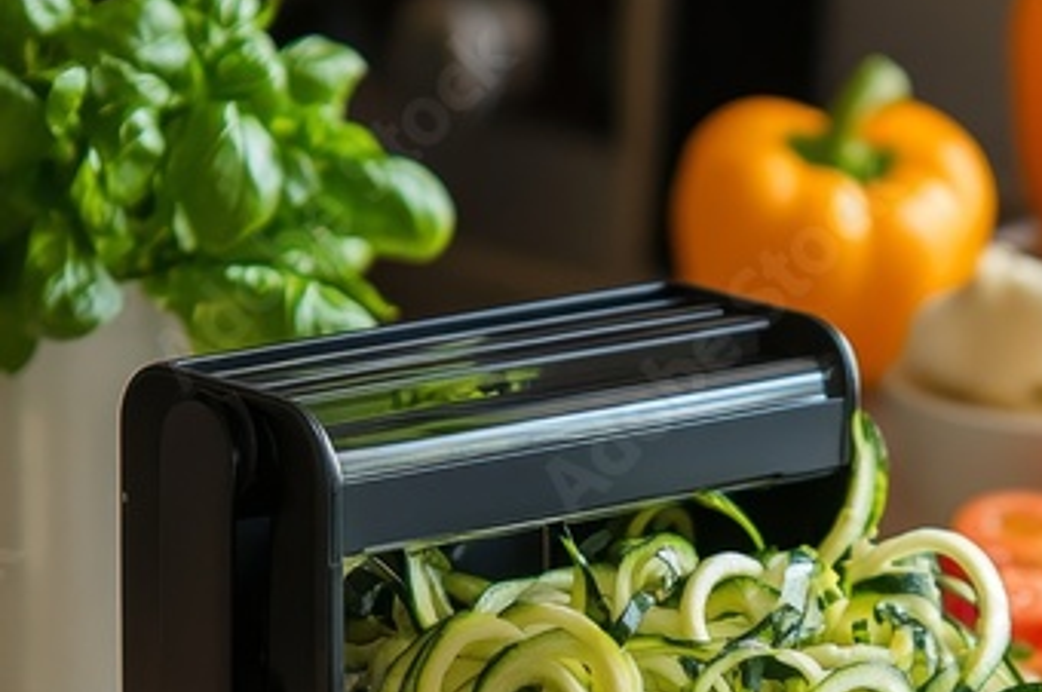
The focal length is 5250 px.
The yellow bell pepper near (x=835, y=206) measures 0.3 ft across.
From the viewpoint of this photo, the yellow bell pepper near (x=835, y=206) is 4.6 ft away.
